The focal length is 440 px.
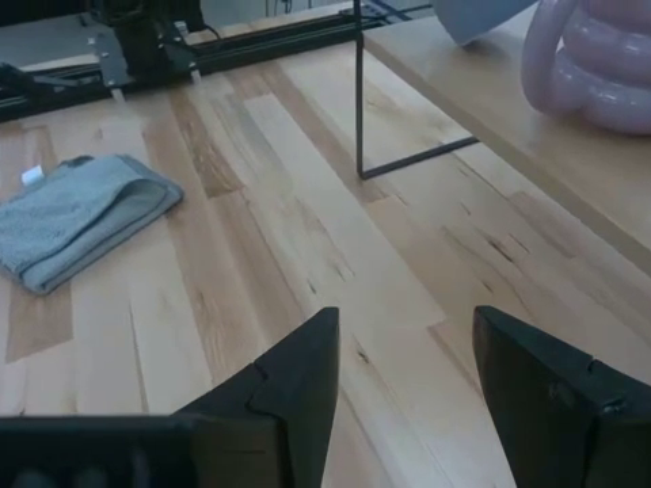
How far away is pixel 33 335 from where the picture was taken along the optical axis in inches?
14.17

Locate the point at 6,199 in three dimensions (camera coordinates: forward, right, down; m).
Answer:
(0.487, -0.331, -0.046)

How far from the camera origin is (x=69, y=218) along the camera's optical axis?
429 mm

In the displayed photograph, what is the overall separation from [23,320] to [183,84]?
0.406 m

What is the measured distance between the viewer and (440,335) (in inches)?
12.77

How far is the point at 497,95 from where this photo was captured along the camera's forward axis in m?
0.273

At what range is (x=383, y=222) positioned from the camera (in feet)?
1.360

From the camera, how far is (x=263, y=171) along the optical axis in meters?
0.488

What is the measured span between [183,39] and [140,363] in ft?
1.753

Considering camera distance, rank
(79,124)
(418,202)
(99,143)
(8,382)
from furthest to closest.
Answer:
(79,124) > (99,143) > (418,202) > (8,382)

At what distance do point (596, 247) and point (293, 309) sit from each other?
269 mm

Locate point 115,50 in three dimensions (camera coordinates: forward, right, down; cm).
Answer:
(67.4, -30.5, -28.4)

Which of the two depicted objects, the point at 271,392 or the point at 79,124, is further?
the point at 79,124

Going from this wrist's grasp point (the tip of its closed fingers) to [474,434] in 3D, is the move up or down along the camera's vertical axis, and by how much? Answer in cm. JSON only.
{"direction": "down", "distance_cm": 10.2}

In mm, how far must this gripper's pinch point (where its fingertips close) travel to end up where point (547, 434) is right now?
44

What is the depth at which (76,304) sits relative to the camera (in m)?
0.378

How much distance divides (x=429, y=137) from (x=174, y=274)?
1.031 feet

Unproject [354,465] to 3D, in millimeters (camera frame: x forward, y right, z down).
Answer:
(267, 18, 135)

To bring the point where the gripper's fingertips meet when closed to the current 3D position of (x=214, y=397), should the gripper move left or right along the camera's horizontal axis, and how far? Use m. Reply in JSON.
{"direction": "left", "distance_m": 0.036}

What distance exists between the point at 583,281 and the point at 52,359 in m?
0.417

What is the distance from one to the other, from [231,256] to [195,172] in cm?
14.2

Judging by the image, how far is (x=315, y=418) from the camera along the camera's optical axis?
3.14 inches

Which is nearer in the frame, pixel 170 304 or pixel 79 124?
pixel 170 304

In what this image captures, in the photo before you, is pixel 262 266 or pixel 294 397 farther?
pixel 262 266

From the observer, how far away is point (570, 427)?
6.1 centimetres

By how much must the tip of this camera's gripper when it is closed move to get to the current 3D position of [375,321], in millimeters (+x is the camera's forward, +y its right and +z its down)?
(230, 19, 41)

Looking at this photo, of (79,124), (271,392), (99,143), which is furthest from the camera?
(79,124)
